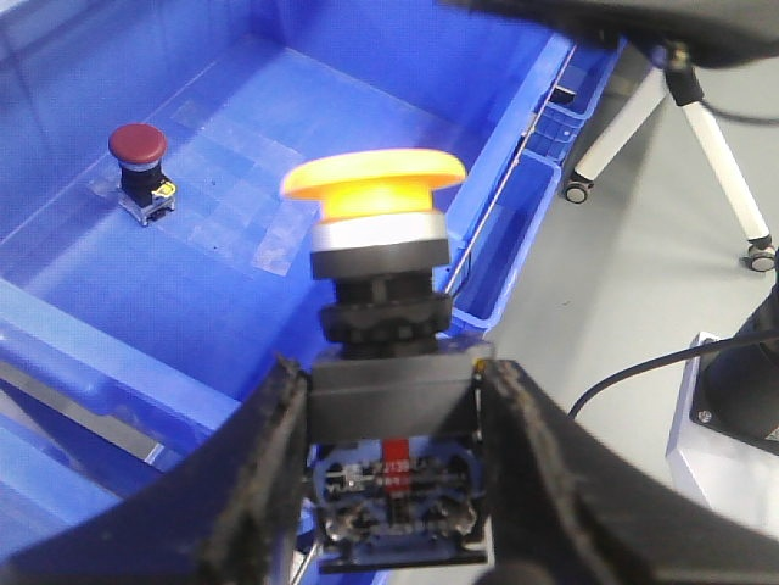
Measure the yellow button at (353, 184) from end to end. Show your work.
Physical span ≈ 3.9 cm
Endpoints: (283, 192), (465, 173)
Span in the image = √((465 − 283)² + (192 − 173)²) = 183 px
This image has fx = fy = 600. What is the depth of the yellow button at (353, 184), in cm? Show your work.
Depth = focal length × physical span ÷ span in the image = 600 × 3.9 ÷ 183 = 12.8 cm
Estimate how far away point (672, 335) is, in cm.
139.3
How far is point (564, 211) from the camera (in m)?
1.618
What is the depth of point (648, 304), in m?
1.445
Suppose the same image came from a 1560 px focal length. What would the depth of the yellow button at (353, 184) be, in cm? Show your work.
Depth = focal length × physical span ÷ span in the image = 1560 × 3.9 ÷ 183 = 33.2 cm
